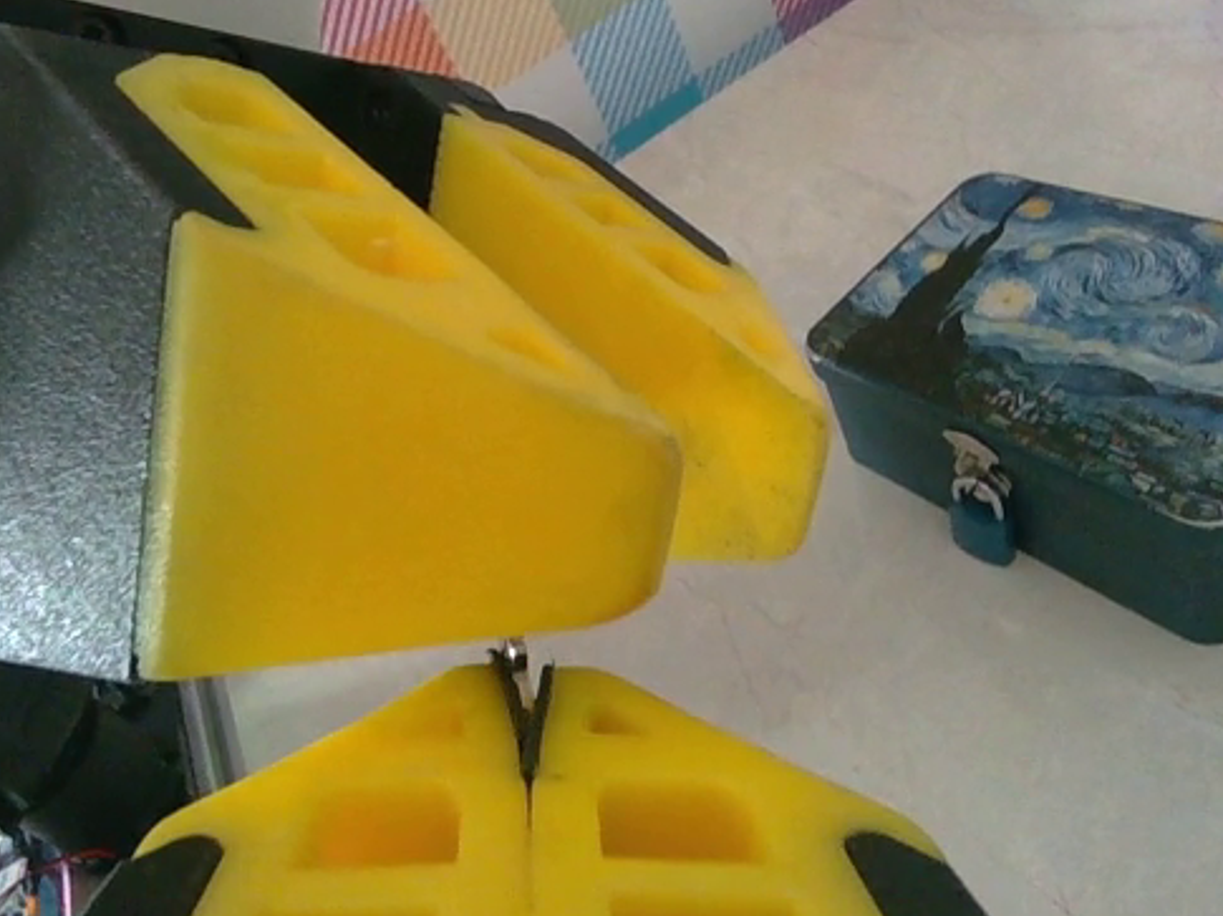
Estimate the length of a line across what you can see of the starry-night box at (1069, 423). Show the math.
True span: about 14.8 cm
Edge pixels: (1039, 558), (1120, 202)
Span in pixels = sqrt((1120 - 1039)^2 + (558 - 202)^2) = 365 px
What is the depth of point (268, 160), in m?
0.084
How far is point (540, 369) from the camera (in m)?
0.072
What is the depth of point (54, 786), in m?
0.429
